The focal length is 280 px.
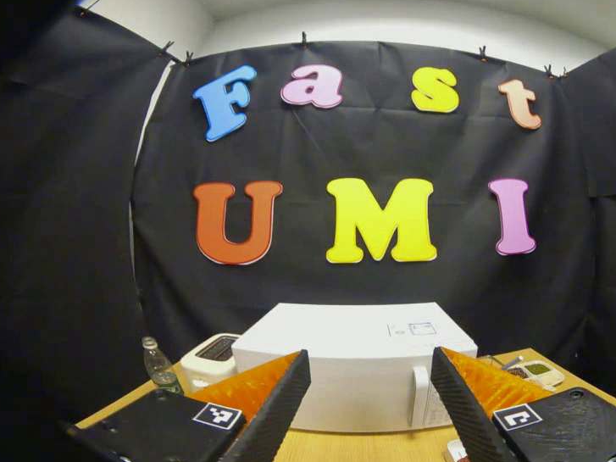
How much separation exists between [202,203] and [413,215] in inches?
26.45

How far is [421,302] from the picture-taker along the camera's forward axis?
28.48 inches

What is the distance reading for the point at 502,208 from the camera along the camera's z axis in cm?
67.2

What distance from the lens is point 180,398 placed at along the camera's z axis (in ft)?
0.262

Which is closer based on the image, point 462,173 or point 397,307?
point 397,307

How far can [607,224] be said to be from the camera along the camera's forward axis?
1.612 ft

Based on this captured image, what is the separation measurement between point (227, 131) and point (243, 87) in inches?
8.13

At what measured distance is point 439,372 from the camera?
0.117 meters

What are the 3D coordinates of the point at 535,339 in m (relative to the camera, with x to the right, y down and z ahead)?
(0.752, 0.444, 0.614)

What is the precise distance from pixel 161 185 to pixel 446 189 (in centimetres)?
96.9

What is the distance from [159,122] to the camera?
881 mm

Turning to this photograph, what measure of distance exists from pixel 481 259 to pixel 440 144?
0.441 metres

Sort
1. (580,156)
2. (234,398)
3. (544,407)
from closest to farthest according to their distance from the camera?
1. (544,407)
2. (234,398)
3. (580,156)

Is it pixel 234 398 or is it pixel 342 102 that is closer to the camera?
pixel 234 398

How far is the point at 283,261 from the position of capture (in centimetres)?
81.4

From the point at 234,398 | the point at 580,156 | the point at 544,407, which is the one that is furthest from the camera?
the point at 580,156

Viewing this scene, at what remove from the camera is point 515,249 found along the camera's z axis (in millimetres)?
658

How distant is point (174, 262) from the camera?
0.856 metres

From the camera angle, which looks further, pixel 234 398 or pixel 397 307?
pixel 397 307

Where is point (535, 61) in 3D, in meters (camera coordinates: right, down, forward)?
(0.966, -0.933, 0.666)

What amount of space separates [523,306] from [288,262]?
30.87 inches

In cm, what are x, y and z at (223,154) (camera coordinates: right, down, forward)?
(-29.8, -28.5, 85.5)

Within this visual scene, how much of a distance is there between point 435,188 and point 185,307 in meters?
0.943
